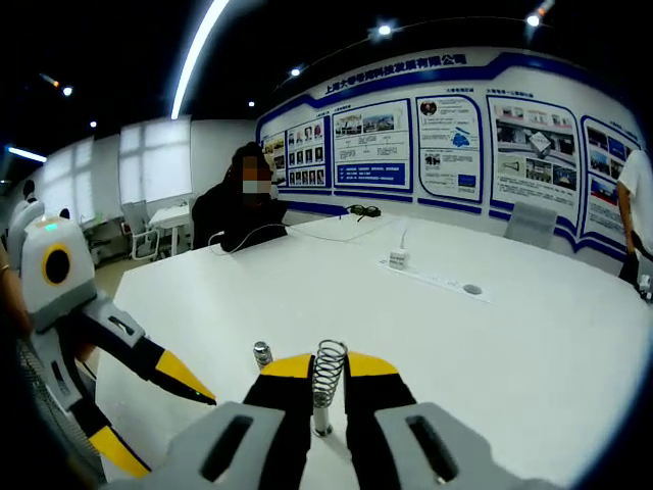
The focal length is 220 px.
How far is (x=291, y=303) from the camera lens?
0.333 m

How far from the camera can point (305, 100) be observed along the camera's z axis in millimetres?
2828

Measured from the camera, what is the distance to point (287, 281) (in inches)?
16.09

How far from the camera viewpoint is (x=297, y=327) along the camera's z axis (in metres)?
0.278

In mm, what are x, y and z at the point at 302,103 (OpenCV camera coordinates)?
(-458, -2447, 2898)

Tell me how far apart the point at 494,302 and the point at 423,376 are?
0.224 meters

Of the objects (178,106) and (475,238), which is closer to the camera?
(475,238)

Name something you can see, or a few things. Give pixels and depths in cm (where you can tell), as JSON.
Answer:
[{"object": "table", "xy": [337, 286], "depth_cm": 38.8}, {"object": "upright spring", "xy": [329, 370]}]

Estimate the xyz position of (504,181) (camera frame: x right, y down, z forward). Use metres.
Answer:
(1.549, -0.633, 1.362)

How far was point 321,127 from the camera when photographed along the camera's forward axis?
2.760 m

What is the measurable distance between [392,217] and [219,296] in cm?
86.8

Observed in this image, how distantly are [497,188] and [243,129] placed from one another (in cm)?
487.6

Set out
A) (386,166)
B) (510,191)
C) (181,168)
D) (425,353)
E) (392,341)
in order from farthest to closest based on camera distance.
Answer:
(181,168), (386,166), (510,191), (392,341), (425,353)

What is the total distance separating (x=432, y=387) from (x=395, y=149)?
239.3cm

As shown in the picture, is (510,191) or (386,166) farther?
(386,166)

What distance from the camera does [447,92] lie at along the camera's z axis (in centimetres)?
143.1

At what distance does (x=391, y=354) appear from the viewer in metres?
0.224

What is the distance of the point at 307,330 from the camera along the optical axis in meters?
0.273
